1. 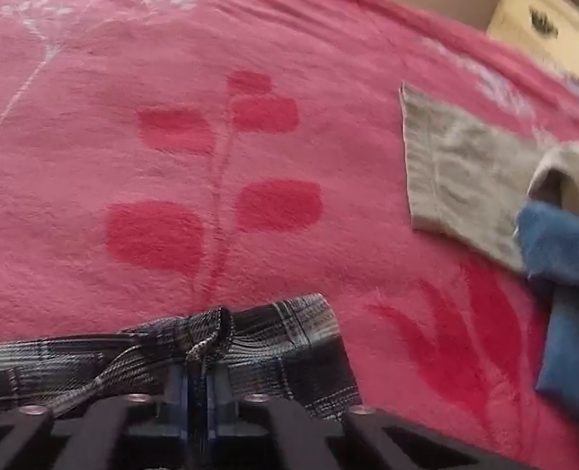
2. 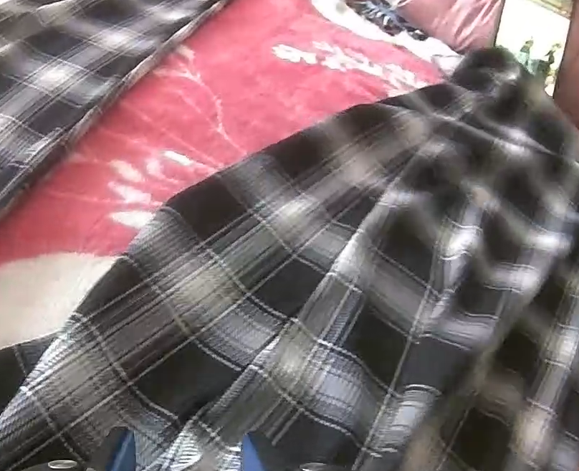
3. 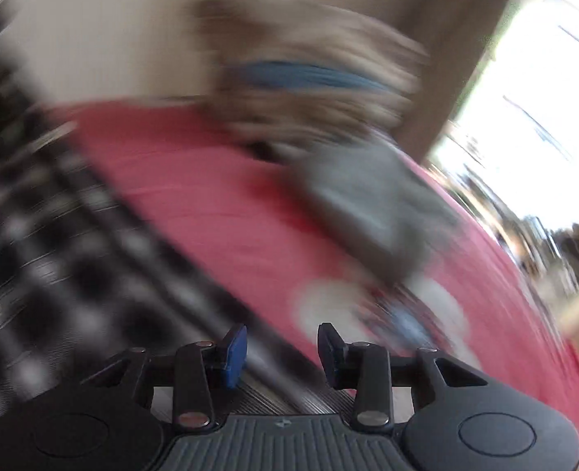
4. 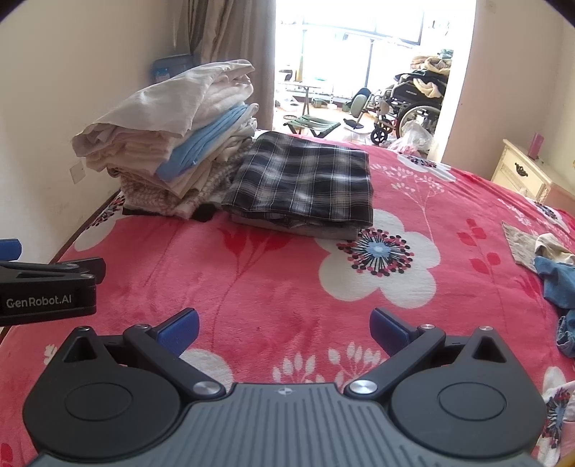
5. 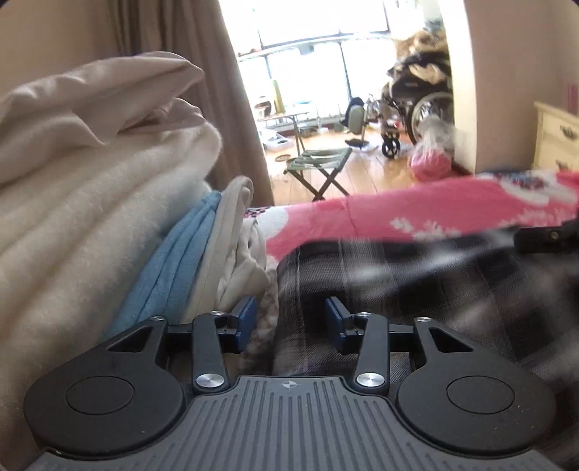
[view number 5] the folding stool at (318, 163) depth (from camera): 50.4 in
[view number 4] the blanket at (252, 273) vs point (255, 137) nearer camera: The blanket at (252, 273)
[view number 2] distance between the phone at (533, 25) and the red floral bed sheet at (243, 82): 12.5 in
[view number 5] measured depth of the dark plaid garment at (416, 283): 7.4 in
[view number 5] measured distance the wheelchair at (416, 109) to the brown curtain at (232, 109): 45.7 in
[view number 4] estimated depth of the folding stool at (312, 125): 59.5 in
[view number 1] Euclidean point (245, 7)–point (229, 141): 8.4 in
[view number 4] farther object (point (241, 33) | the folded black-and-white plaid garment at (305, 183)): Point (241, 33)
